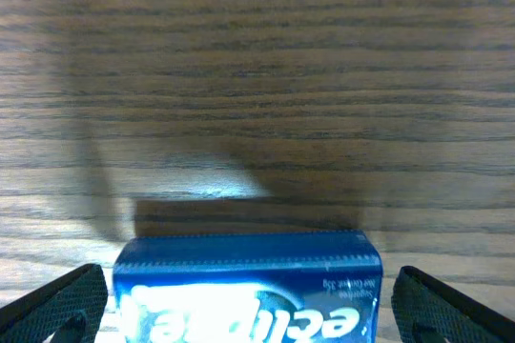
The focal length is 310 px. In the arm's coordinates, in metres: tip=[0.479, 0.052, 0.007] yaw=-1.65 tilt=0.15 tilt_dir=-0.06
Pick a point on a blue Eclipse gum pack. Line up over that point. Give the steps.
Blue Eclipse gum pack: at (273, 287)
Going straight down, the gripper lands at: (243, 281)
Gap right in the image: about 0.009 m
Gap up in the image: about 0.003 m
Image right, in the arm's axes = (cos(yaw), sin(yaw)) = (cos(-1.65), sin(-1.65)) = (-0.079, -0.997)
Image up, in the arm's axes = (-sin(yaw), cos(yaw)) = (0.997, -0.079)
Move = gap right * image right + gap up * image up = 0.009 * (-0.079, -0.997) + 0.003 * (0.997, -0.079) = (0.002, -0.009) m
Target = tip + move = (0.479, 0.052) + (0.002, -0.009) = (0.481, 0.043) m
Distance to move = sqrt(0.002^2 + (-0.009)^2) = 0.009 m
Lined up before the move (within 0.02 m)? 0.009 < 0.02, so yes
